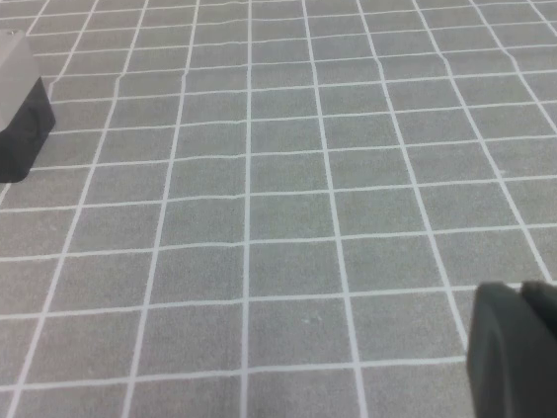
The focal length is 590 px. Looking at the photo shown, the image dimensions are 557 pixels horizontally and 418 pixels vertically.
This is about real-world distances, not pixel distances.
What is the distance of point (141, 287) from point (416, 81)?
246mm

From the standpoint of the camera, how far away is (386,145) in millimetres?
369

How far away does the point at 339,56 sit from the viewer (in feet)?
1.50

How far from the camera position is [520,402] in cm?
7.8

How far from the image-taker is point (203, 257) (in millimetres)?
307

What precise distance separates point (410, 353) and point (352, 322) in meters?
0.03

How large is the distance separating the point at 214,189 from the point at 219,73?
0.14m

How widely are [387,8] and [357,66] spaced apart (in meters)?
0.10

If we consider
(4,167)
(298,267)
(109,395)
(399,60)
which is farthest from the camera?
(399,60)

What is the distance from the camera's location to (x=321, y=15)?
513 millimetres

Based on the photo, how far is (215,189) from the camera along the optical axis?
347 mm

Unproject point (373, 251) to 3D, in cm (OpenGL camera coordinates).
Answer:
(4.9, -2.2, -30.3)

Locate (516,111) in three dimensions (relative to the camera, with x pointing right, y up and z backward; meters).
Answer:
(0.154, 0.063, -0.389)

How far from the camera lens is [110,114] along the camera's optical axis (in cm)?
41.5

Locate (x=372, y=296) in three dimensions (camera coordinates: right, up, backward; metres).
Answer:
(0.044, -0.042, -0.280)

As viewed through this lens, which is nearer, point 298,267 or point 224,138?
point 298,267

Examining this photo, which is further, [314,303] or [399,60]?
[399,60]

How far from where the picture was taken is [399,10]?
511mm

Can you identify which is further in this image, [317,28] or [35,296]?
[317,28]

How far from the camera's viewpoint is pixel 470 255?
0.973 feet

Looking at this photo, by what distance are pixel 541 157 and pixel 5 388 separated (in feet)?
1.00

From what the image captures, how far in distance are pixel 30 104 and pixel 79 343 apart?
0.17 metres

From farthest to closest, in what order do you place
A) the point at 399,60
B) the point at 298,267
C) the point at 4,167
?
the point at 399,60, the point at 4,167, the point at 298,267
